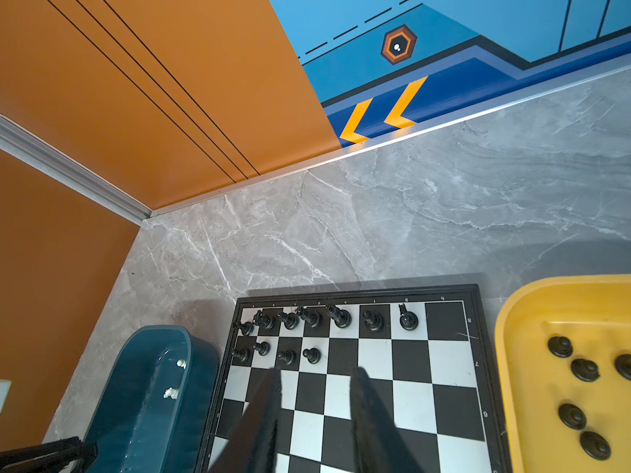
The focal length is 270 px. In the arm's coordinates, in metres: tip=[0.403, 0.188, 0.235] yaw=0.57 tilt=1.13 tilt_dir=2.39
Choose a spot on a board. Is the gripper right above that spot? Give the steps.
Board: pixel (416, 369)
Where the gripper would land: (415, 406)
Error right in the image ~ 0.007 m
Error up in the image ~ 0.028 m
Image right, in the arm's axes = (cos(yaw), sin(yaw)) = (cos(0.57), sin(0.57)) = (0.842, 0.540)
Image up, in the arm's axes = (-sin(yaw), cos(yaw)) = (-0.540, 0.842)
Move = error right * image right + error up * image up = 0.007 * (0.842, 0.540) + 0.028 * (-0.540, 0.842) = (-0.009, 0.027) m
New position = tip + move = (0.403, 0.188) + (-0.009, 0.027) = (0.394, 0.215) m
Length of the move = sqrt((-0.009)**2 + 0.027**2) = 0.028 m
Lined up (within 0.02 m)? 0.028 >= 0.02, so no
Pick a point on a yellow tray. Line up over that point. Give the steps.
Yellow tray: pixel (526, 369)
Where the gripper would land: (415, 406)
Error right in the image ~ 0.095 m
Error up in the image ~ 0.022 m
Image right, in the arm's axes = (cos(yaw), sin(yaw)) = (cos(0.57), sin(0.57)) = (0.842, 0.540)
Image up, in the arm's axes = (-sin(yaw), cos(yaw)) = (-0.540, 0.842)
Move = error right * image right + error up * image up = 0.095 * (0.842, 0.540) + 0.022 * (-0.540, 0.842) = (0.068, 0.070) m
New position = tip + move = (0.403, 0.188) + (0.068, 0.070) = (0.471, 0.258) m
Length of the move = sqrt(0.068**2 + 0.070**2) = 0.098 m
Lined up before the move (within 0.02 m)? 0.098 >= 0.02, so no
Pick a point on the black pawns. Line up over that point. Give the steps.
Black pawns: pixel (284, 356)
Where the gripper would land: (415, 406)
Error right in the image ~ -0.131 m
Error up in the image ~ 0.050 m
Image right, in the arm's axes = (cos(yaw), sin(yaw)) = (cos(0.57), sin(0.57)) = (0.842, 0.540)
Image up, in the arm's axes = (-sin(yaw), cos(yaw)) = (-0.540, 0.842)
Move = error right * image right + error up * image up = -0.131 * (0.842, 0.540) + 0.050 * (-0.540, 0.842) = (-0.137, -0.029) m
New position = tip + move = (0.403, 0.188) + (-0.137, -0.029) = (0.266, 0.159) m
Length of the move = sqrt((-0.137)**2 + (-0.029)**2) = 0.140 m
Lined up before the move (within 0.02 m)? 0.140 >= 0.02, so no
